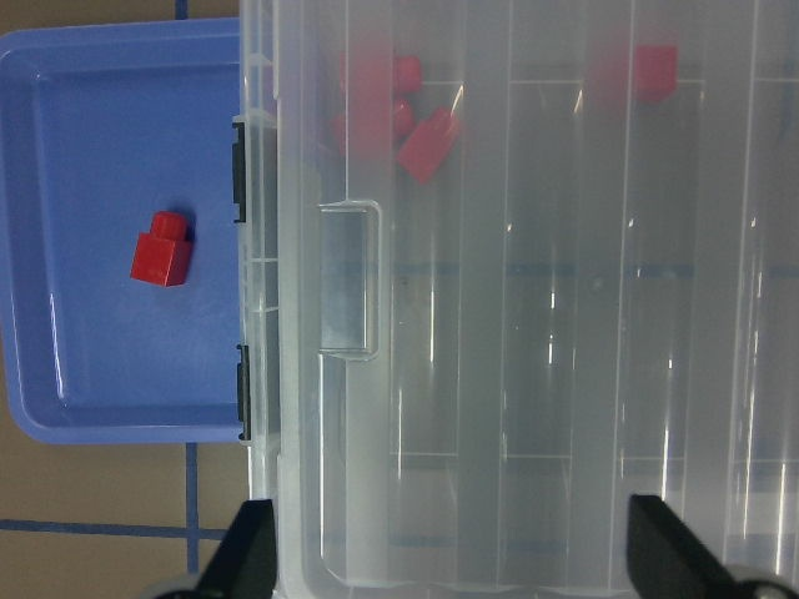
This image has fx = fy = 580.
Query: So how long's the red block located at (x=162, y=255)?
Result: 2.3 inches.
